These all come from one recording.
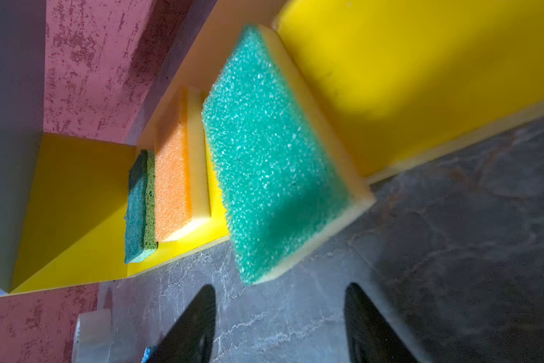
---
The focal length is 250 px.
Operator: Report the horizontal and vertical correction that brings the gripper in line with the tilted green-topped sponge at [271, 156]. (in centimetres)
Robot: Jog 0.0 cm left and 3.6 cm up.
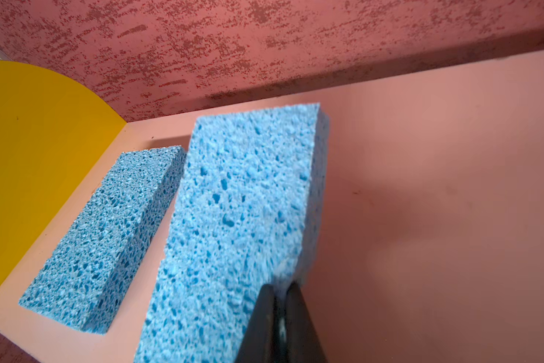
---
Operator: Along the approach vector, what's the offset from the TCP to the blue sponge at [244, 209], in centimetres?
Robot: The blue sponge at [244, 209]: 1.6 cm.
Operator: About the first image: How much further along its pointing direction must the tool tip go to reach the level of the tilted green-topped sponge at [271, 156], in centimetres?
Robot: I'd say 4.0 cm.
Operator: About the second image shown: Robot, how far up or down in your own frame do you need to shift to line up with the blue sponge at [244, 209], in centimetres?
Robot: Go 2.6 cm up.
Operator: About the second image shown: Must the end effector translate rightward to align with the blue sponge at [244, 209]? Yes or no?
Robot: no
